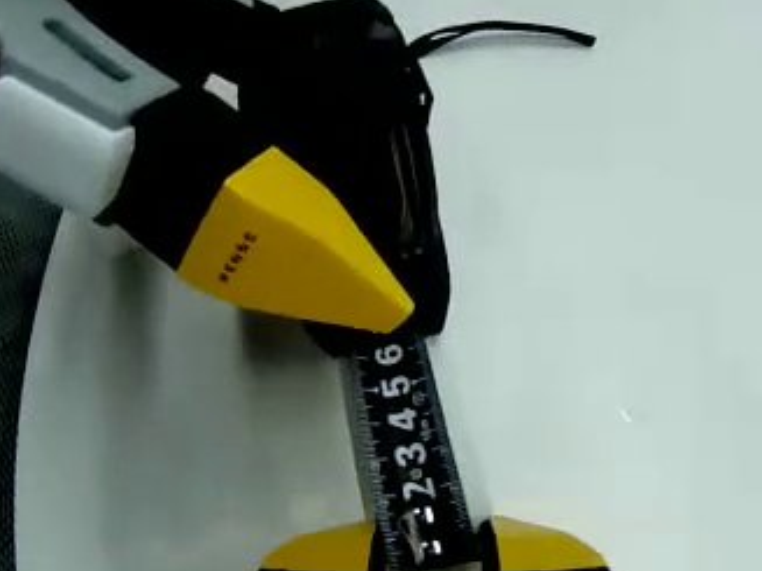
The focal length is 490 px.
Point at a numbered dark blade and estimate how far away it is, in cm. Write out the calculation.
Location: (406, 457)
Endpoints: (360, 469), (450, 445)
Span in the image = √((450 − 360)² + (469 − 445)²) = 93 px
Physical span ≈ 2.4 cm
Depth = focal length × physical span / span in the image = 490 × 2.4 / 93 = 12.6 cm
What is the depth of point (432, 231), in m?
0.123
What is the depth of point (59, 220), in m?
0.205
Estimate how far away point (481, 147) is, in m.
0.200
